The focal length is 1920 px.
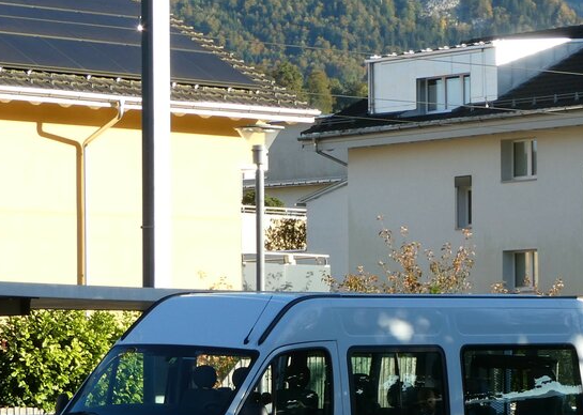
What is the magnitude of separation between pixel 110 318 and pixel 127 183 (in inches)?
171

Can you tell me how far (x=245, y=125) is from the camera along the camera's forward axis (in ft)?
107

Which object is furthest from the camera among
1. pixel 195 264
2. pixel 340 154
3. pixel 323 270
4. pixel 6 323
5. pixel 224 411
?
pixel 340 154

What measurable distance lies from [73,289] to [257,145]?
15.8 meters

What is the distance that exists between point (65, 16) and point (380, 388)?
1985cm

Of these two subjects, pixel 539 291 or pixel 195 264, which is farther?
pixel 539 291

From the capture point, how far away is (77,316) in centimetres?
2800

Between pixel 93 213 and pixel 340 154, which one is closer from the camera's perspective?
pixel 93 213

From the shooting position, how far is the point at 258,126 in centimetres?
3150

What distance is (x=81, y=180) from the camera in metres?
31.6

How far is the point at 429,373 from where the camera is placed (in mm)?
15025

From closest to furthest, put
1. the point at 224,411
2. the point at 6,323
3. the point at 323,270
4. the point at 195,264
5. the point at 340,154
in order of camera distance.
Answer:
1. the point at 224,411
2. the point at 6,323
3. the point at 195,264
4. the point at 323,270
5. the point at 340,154

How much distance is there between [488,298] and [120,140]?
17122 mm

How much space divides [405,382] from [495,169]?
3209 centimetres

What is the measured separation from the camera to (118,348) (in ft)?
49.1

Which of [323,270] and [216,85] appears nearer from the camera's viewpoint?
[216,85]

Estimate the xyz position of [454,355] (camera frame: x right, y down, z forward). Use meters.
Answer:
(1.29, 1.18, 15.22)

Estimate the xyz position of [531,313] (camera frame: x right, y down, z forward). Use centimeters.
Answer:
(199, 89, 1592)

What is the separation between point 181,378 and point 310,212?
46182 millimetres

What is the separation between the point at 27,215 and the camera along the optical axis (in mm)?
31106

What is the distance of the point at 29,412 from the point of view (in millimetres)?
25424

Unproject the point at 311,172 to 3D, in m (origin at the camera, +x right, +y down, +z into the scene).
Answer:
(0.84, -1.44, 79.69)

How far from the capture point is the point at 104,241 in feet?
105
